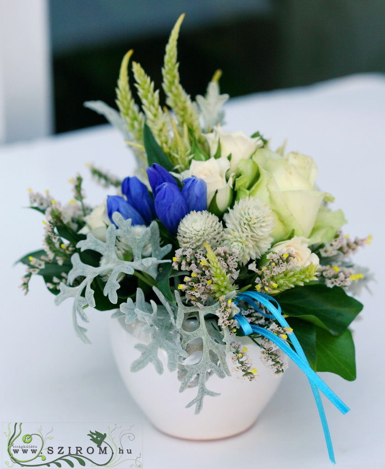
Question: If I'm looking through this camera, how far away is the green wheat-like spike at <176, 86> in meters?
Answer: The distance from the camera to the green wheat-like spike at <176, 86> is 0.642 m.

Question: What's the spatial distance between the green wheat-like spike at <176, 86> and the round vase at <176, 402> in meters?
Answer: The estimated distance from the round vase at <176, 402> to the green wheat-like spike at <176, 86> is 0.232 m.

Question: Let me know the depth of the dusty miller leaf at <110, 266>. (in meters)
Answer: The dusty miller leaf at <110, 266> is at a depth of 0.562 m.

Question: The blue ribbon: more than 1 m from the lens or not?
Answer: no

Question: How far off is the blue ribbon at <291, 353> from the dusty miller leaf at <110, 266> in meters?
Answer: A string stretched from the dusty miller leaf at <110, 266> to the blue ribbon at <291, 353> would measure 0.130 m.

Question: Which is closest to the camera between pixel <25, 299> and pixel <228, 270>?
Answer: Comparing how far pixel <25, 299> and pixel <228, 270> are from the camera, the nearer is pixel <228, 270>.

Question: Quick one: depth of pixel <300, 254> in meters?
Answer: From the viewpoint of this photo, pixel <300, 254> is 0.564 m away.

